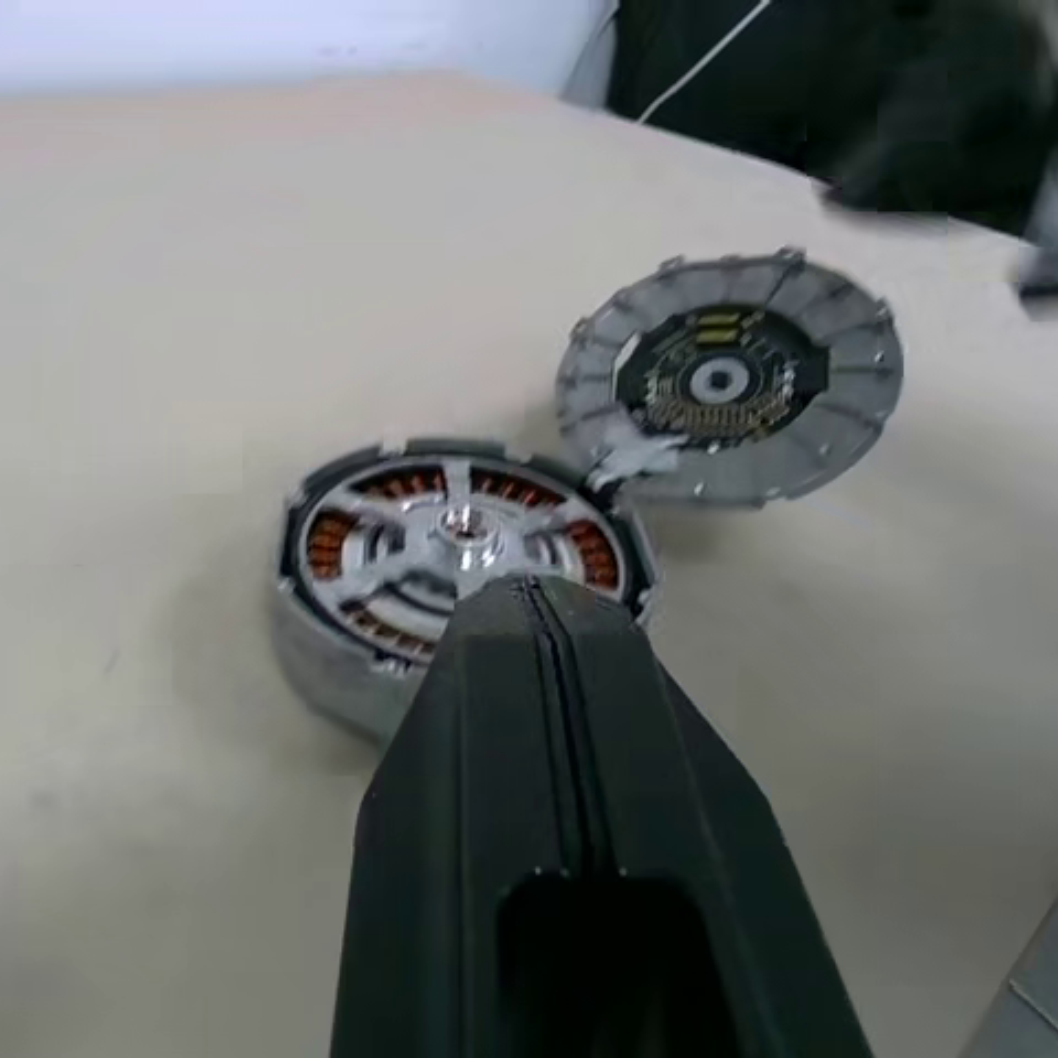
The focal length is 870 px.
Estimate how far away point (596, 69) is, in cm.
94.3
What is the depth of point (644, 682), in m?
0.070
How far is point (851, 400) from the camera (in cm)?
22.1
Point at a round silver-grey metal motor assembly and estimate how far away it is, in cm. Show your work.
Pixel: (735, 380)
Edges: (559, 395), (901, 367)
Span in the image = sqrt((901 - 559)**2 + (395 - 367)**2) = 343 px
True span ~ 9.2 cm
Depth = focal length * true span / span in the image = 870 * 9.2 / 343 = 23.3 cm
